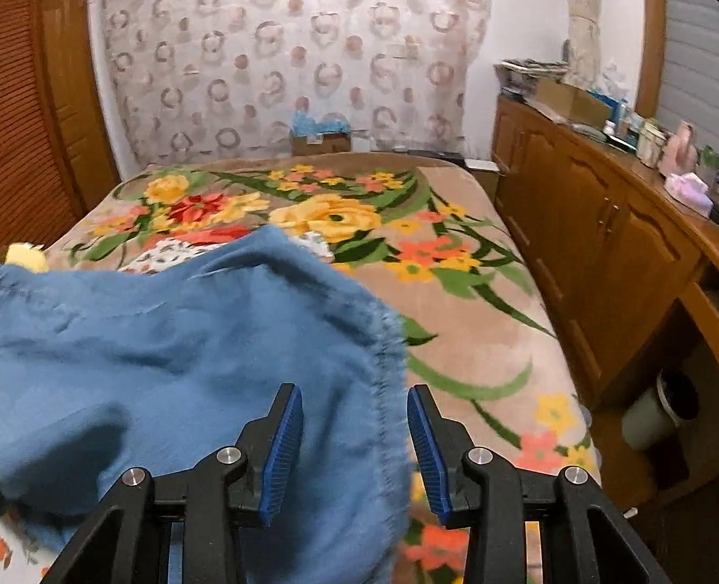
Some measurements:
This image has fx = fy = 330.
The distance between the lens and pixel (400, 43) is 1.49 m.
Comparing pixel (253, 108) with pixel (632, 351), the nearer to the camera is pixel (632, 351).
The distance from the camera to pixel (440, 76) is 1.61 m.
Subtracting the depth of pixel (275, 452) from that of pixel (545, 257) gives 1.35 m.
